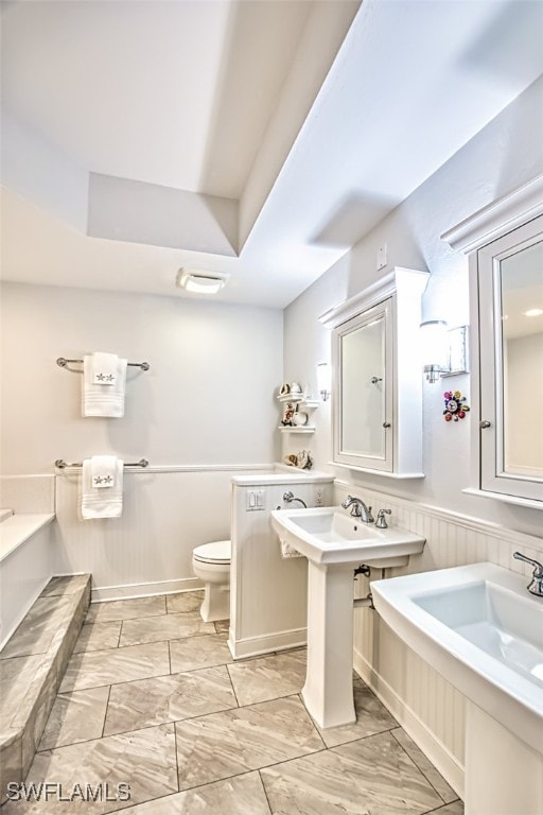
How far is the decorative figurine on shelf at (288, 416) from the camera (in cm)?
299.7
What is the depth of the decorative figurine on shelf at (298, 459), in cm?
280.3
